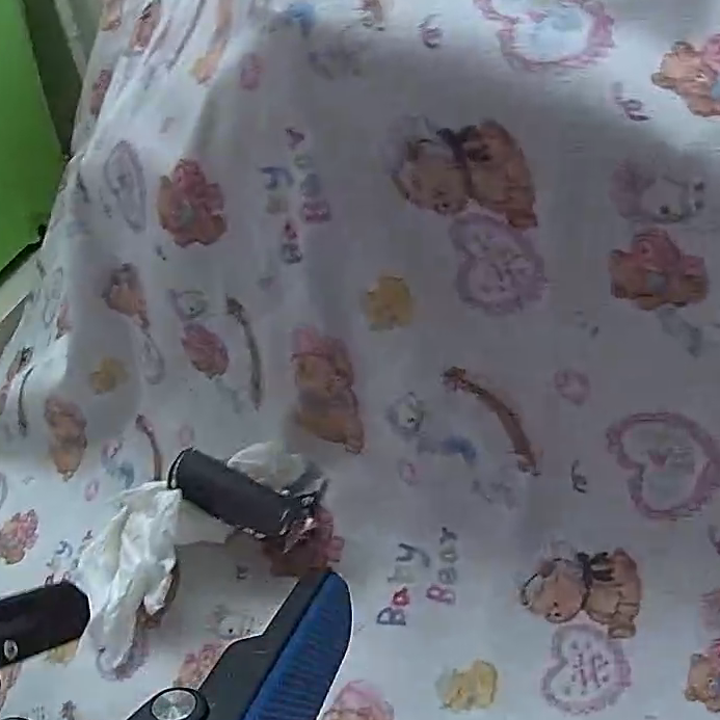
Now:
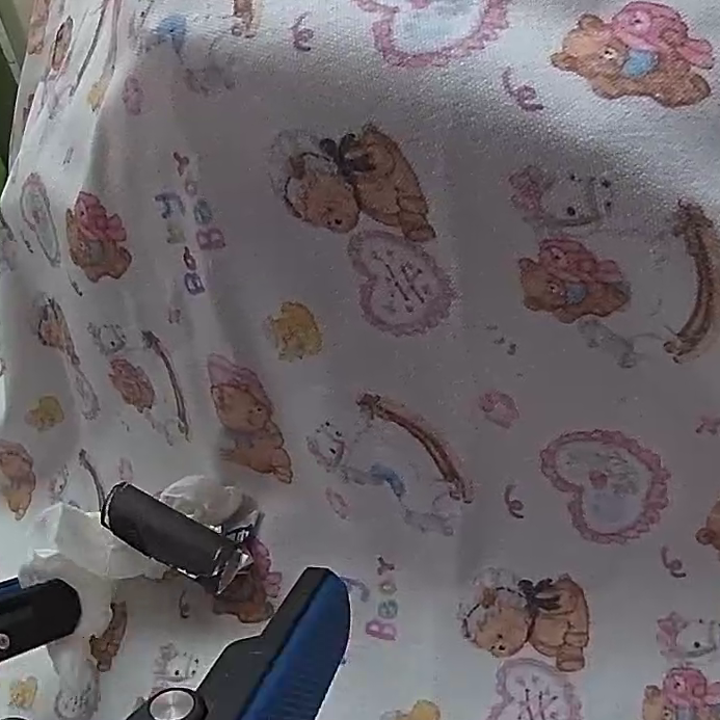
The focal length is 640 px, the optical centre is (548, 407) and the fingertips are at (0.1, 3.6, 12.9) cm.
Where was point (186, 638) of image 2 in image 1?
[241, 599]
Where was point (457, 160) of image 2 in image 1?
[568, 158]
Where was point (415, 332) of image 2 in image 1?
[505, 312]
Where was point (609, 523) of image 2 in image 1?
[664, 500]
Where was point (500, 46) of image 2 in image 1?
[609, 62]
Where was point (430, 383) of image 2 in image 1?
[513, 360]
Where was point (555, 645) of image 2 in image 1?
[607, 613]
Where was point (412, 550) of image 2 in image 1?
[477, 519]
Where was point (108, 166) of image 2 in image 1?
[214, 137]
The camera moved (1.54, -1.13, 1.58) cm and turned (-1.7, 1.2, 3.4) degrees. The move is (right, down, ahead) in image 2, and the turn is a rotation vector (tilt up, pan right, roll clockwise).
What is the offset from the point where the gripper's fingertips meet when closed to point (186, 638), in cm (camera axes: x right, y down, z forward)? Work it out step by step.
Same point in image 1: (241, 599)
Lens distortion: too large to triangulate
Depth by eye ≈ 18.0 cm
Right of the camera ≈ -12.2 cm
Down from the camera ≈ 7.8 cm
Offset = (right, down, depth) - fingertips = (-12.2, 7.8, 18.0) - (0.1, 3.6, 12.9) = (-12.3, 4.2, 5.1) cm
Between the fingers? no
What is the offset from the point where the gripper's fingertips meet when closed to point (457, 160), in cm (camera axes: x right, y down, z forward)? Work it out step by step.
Same point in image 1: (568, 158)
Lens distortion: large, but it has little effect on this depth
Without the rotation = (568, 158) rotated by (1.7, -1.2, -3.4) degrees = (539, 136)
Shift in x = 539 - 457 = 82 px
Pixels from centre = 539 - 548 = -9 px
Depth = (focal length × move right - pixels from centre × move ahead) / shift = (640 × 1.54 - (-9) × 1.58) / 82 = (985.6 - (-14.22)) / 82 = 999.82 / 82 = 12.2 cm
Right of the camera ≈ -1.8 cm
Down from the camera ≈ -5.0 cm
Offset = (right, down, depth) - fingertips = (-1.8, -5.0, 12.2) - (0.1, 3.6, 12.9) = (-1.9, -8.6, -0.7) cm
Between the fingers? no
